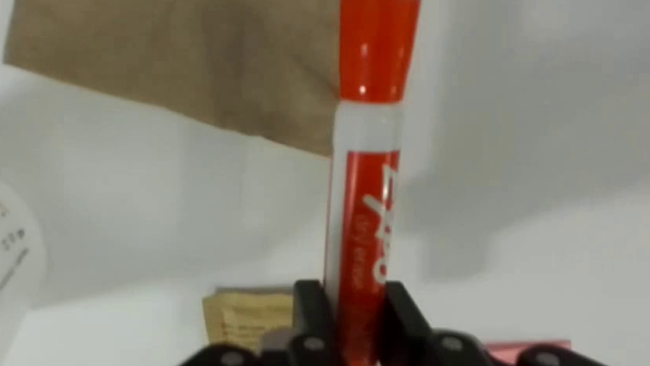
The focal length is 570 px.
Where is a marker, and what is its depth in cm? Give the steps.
Pixel: (380, 13)
Edge pixels: (330, 171), (396, 178)
Size in pixels = sqrt((396 - 330)^2 + (178 - 171)^2) = 66 px
Physical size ≈ 1.6 cm
Distance from the camera = focal length * physical size / size in pixels = 570 * 1.6 / 66 = 13.8 cm
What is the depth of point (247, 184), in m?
0.200
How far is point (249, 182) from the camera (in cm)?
20.0
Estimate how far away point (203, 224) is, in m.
0.207
